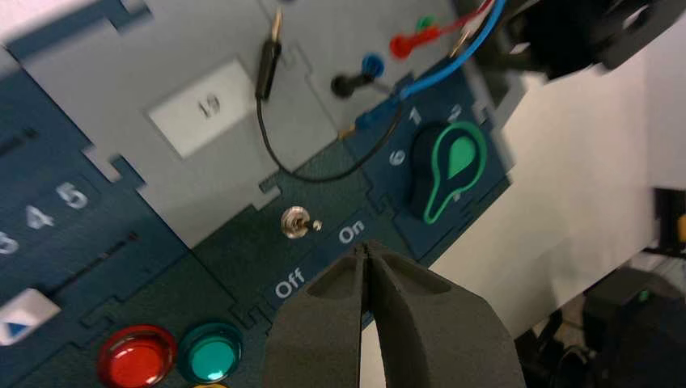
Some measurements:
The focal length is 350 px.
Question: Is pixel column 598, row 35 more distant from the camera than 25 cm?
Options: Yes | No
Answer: No

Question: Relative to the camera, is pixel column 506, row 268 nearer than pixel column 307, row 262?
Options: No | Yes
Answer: No

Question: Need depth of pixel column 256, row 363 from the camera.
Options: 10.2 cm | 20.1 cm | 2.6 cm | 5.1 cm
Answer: 20.1 cm

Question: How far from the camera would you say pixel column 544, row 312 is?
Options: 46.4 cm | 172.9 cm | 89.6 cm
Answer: 46.4 cm

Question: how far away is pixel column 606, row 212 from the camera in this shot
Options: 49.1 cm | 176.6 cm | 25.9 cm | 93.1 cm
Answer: 49.1 cm

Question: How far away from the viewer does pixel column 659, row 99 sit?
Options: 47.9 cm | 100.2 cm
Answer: 47.9 cm

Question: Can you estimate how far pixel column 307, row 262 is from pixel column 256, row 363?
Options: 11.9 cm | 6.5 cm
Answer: 6.5 cm

